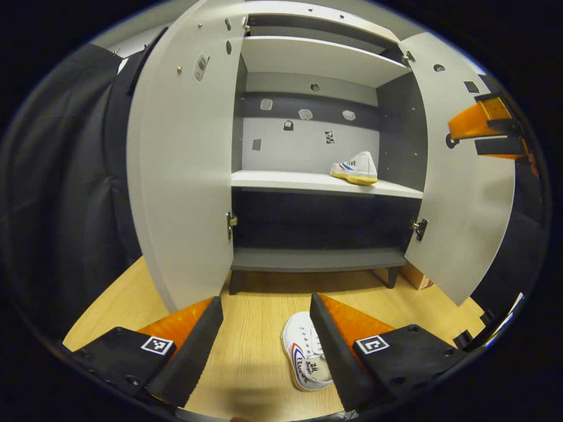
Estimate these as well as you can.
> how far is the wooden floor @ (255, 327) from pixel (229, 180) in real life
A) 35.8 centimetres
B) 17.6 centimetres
A
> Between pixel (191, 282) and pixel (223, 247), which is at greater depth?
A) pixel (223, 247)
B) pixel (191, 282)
A
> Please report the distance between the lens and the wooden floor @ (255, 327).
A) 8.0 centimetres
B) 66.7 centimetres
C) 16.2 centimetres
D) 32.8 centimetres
D
